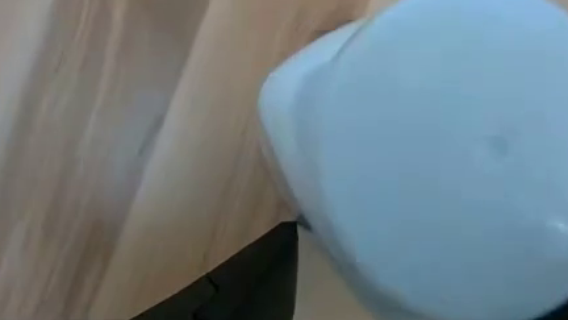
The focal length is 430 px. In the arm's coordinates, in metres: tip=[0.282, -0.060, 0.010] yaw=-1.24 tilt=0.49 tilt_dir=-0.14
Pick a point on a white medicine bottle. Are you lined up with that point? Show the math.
White medicine bottle: at (454, 149)
Spot straight below the gripper: (357, 236)
Offset right in the image ≈ -0.008 m, ignoring height (the point only appears right of the landing spot because of the viewpoint)
Offset up in the image ≈ 0.017 m
Image right, in the arm's axes = (cos(yaw), sin(yaw)) = (cos(-1.24), sin(-1.24)) = (0.325, -0.946)
Image up, in the arm's axes = (-sin(yaw), cos(yaw)) = (0.946, 0.325)
Move = offset right · image right + offset up · image up = -0.008 · (0.325, -0.946) + 0.017 · (0.946, 0.325) = (0.013, 0.013) m
Goal = tip + move = (0.282, -0.060) + (0.013, 0.013) = (0.295, -0.047) m
Distance to move = √(0.013² + 0.013²) = 0.018 m
Lined up (within 0.02 m)? 0.018 < 0.02, so yes
